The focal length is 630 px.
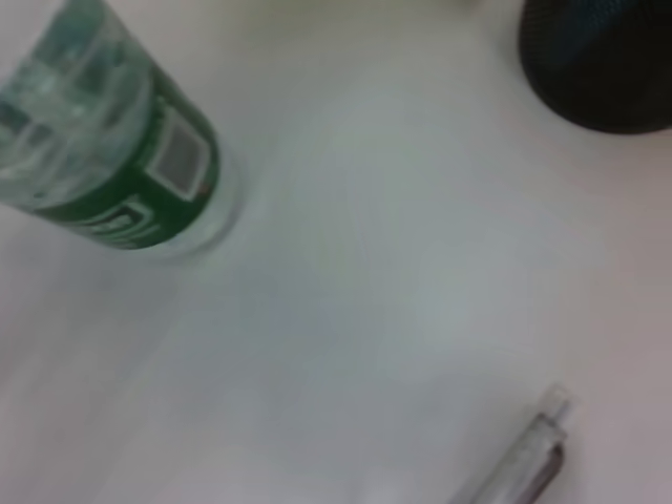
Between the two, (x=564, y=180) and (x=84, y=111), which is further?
(x=564, y=180)

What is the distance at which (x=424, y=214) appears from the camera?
0.779ft

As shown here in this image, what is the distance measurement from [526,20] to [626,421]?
0.144 metres

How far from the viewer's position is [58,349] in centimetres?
25.0

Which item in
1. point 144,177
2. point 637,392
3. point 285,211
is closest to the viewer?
point 144,177

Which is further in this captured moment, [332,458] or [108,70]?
[332,458]

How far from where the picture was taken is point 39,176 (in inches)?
6.30

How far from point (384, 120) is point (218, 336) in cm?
10.5

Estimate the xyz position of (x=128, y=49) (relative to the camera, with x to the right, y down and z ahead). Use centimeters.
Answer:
(-5.5, -5.2, 16.5)

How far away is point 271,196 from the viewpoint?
0.250m

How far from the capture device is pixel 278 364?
9.20 inches

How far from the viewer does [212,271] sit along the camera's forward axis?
24.7 centimetres

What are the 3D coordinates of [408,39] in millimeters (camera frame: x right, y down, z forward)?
(26, -86, 255)

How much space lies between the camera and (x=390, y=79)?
0.830 ft

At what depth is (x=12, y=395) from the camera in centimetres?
24.9

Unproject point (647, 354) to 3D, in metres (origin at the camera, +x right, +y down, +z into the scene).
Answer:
(0.101, 0.034, 0.213)

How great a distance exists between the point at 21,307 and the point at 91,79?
14.0 cm

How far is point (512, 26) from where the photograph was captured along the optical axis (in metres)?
0.249

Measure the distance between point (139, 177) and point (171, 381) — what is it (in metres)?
0.091

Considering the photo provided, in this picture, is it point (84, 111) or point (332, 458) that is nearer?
point (84, 111)

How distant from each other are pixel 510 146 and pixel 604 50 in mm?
45

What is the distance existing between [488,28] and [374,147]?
0.212ft

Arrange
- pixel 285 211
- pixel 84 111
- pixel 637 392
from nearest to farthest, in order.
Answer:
1. pixel 84 111
2. pixel 637 392
3. pixel 285 211
